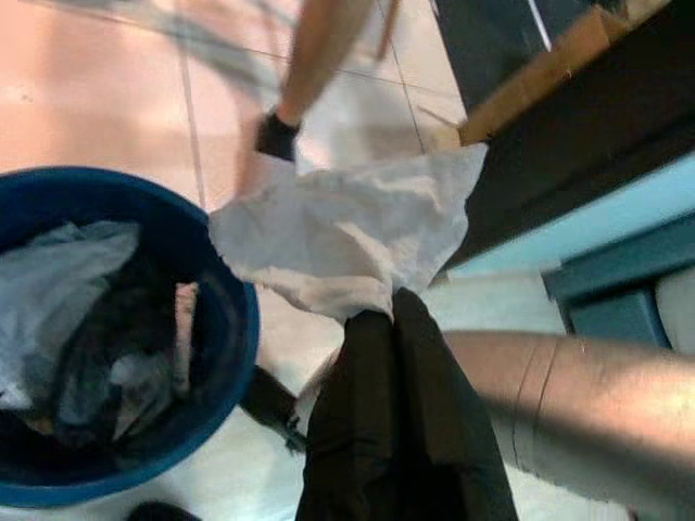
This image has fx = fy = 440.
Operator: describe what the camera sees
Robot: A dark gripper holds a crumpled white sheet next to a round blue bin with rubbish in it, with a person's bare limb near the top and a tiled floor below.
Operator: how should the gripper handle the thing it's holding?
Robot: Keep a light pinch on it, since it's thin and floppy, and watch that the loose edges don't snag on anything.
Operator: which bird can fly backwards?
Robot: a hummingbird
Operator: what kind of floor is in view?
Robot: It's a light-coloured tiled floor with visible seams between the tiles.
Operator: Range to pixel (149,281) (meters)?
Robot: 0.511 metres
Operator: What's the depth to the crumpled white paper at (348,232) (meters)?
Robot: 0.110 metres
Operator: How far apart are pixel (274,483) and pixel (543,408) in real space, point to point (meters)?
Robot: 0.534 metres
